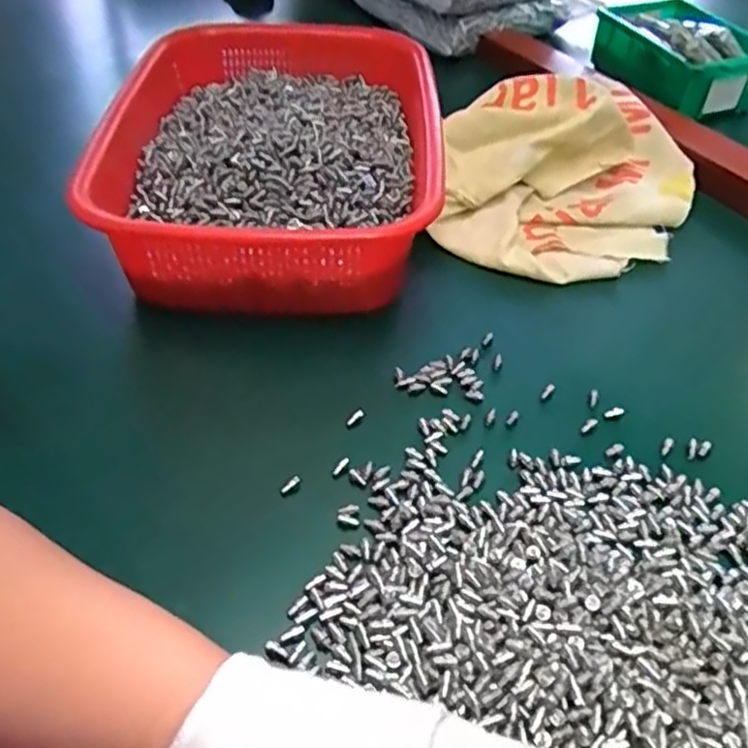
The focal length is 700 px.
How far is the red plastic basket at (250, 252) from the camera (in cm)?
47.9
